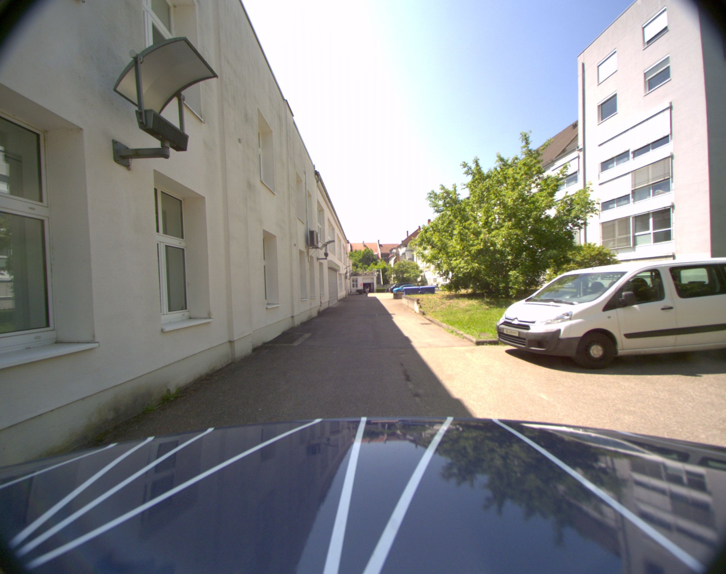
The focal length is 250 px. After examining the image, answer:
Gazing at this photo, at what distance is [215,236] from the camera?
5053 millimetres

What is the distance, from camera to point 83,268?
2.69 m

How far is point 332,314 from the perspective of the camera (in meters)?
15.8

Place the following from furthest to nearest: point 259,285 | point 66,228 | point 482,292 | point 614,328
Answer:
1. point 482,292
2. point 259,285
3. point 614,328
4. point 66,228

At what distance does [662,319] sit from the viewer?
174 inches

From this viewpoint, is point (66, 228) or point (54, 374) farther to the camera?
point (66, 228)

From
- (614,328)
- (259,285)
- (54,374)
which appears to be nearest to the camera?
(54,374)

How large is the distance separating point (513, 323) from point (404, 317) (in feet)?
21.8

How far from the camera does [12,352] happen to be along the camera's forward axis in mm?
2400

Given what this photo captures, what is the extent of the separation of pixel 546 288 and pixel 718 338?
2.64m

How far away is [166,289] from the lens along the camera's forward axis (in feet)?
14.6

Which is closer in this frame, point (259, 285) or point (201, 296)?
point (201, 296)

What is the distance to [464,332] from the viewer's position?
7.26 meters

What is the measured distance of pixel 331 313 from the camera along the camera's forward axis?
1650 cm

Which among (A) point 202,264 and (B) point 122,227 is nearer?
(B) point 122,227

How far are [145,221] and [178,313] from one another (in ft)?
6.10

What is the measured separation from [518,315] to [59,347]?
6802mm

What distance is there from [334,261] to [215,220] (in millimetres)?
19198

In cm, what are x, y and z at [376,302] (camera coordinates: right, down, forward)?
(103, 105, 2127)

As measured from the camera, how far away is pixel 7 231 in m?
2.54

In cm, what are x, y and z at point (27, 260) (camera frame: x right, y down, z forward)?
(-347, -30, 263)

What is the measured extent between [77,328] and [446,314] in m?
10.1

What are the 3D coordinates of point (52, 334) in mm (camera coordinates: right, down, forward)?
(-3245, 463, 2653)
